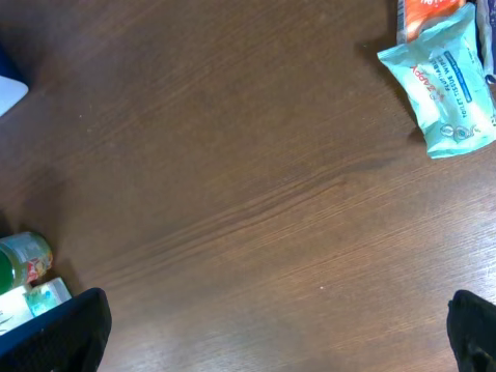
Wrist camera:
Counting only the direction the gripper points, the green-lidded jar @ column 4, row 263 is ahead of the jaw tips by 0.248 m.
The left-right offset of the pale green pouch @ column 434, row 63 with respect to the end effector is 0.135 m right.
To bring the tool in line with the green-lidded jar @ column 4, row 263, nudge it left.
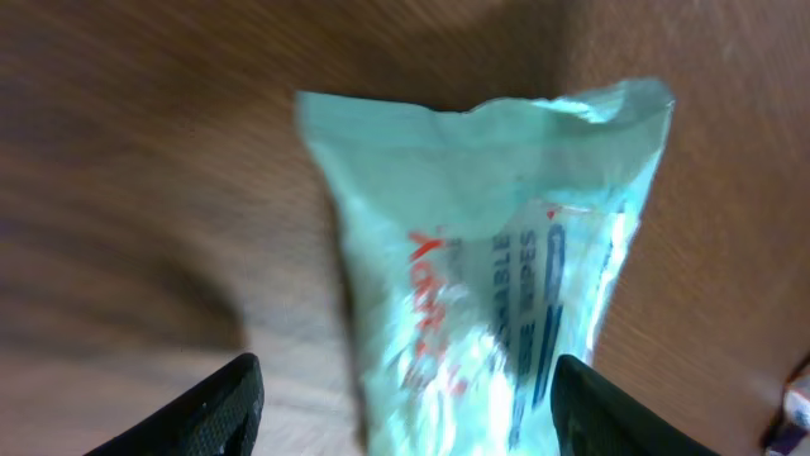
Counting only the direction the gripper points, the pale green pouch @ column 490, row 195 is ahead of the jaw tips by 0.026 m.
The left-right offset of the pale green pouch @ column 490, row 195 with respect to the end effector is 0.022 m right.
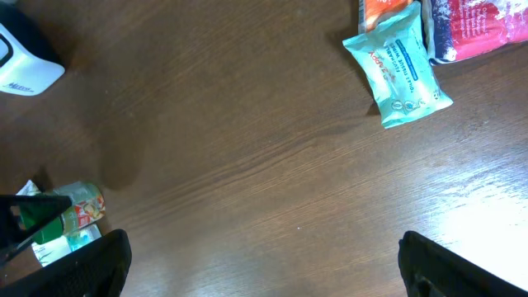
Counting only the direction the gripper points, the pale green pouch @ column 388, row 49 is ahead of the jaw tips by 0.233 m.
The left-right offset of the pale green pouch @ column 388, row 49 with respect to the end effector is 0.134 m right.
